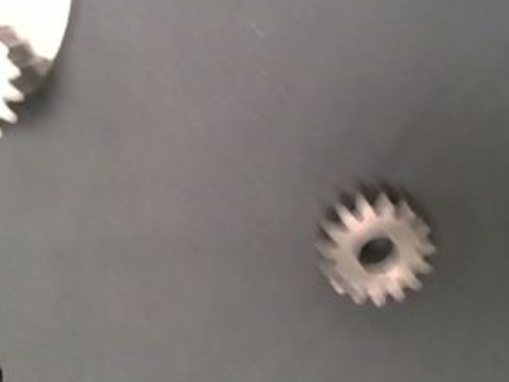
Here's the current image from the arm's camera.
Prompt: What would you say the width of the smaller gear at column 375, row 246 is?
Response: Approximately 0.041 meters.

